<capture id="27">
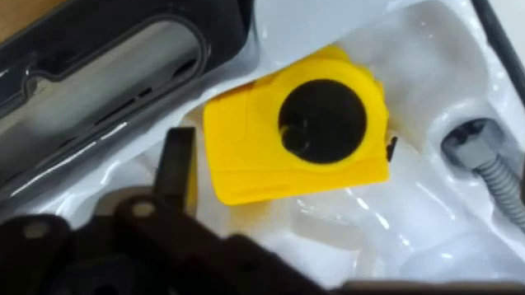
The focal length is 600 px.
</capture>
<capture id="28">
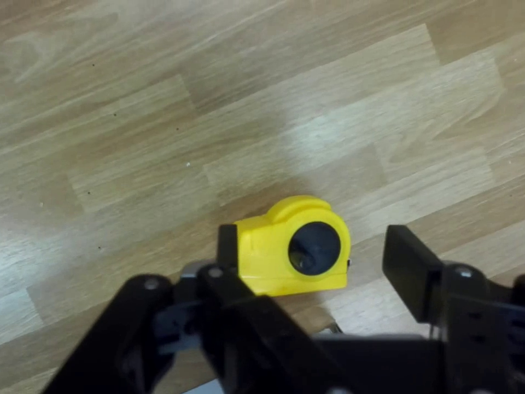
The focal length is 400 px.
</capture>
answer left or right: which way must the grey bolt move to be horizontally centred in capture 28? right
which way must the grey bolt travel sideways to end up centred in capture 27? left
